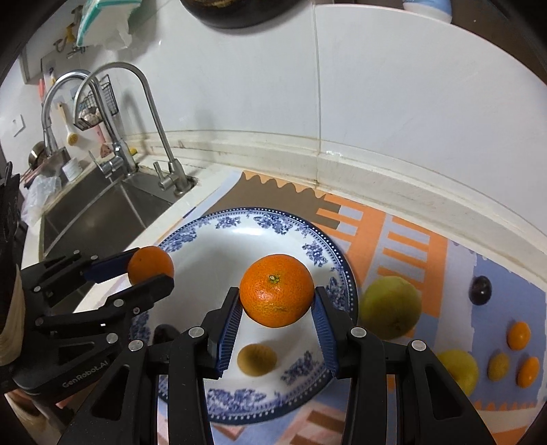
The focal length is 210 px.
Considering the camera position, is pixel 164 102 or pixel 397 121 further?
pixel 164 102

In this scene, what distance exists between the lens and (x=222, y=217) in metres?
0.24

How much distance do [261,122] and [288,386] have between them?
31.7 centimetres

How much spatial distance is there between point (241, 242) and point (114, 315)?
0.15 meters

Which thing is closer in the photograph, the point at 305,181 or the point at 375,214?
the point at 375,214

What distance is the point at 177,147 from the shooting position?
40.3 cm

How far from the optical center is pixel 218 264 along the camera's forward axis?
0.678 feet

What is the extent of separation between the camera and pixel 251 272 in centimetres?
10.7

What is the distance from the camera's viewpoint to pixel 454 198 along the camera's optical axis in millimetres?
185

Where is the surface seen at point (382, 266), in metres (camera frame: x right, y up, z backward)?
(0.104, -0.031, -0.188)

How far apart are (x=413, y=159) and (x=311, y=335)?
22.0 centimetres

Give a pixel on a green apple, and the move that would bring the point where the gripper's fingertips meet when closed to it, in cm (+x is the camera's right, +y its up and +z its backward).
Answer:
(389, 307), offset (7.4, -1.1, 0.9)

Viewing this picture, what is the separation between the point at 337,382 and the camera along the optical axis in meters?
0.12

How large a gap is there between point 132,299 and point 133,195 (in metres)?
0.37

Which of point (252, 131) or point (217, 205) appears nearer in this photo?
point (217, 205)

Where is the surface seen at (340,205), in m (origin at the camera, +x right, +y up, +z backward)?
(0.077, 0.036, -0.245)

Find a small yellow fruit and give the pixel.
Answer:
(256, 359)

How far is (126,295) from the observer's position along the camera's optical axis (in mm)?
104

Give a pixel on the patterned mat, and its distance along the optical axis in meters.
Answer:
(409,240), 0.201 meters

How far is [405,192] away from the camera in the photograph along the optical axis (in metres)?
0.22
